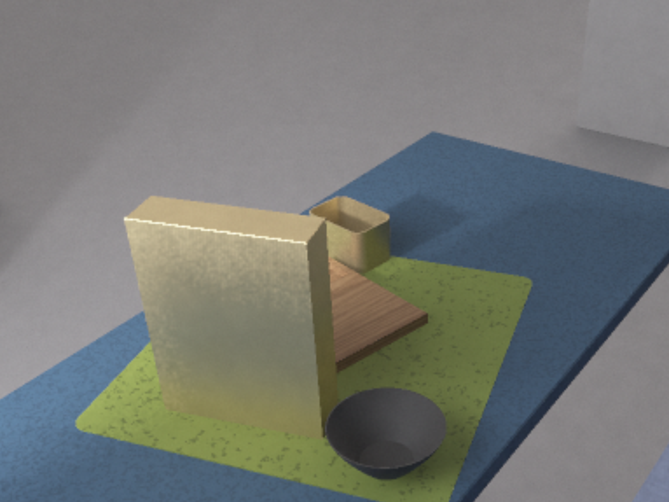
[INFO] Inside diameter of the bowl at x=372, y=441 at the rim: 11.6 centimeters
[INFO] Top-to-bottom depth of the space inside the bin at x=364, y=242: 6.0 centimeters
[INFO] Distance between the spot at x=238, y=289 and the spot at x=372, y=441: 21.1 centimeters
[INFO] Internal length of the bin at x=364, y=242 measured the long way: 9.8 centimeters
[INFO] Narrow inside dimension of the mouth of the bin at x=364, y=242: 6.5 centimeters
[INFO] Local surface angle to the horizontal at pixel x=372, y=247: 90°
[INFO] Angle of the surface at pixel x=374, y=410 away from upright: 34°
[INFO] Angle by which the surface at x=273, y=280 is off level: 90°
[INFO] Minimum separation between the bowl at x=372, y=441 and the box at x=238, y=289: 1.5 centimeters
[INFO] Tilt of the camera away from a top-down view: 60°
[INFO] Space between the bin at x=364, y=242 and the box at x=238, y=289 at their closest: 27.4 centimeters
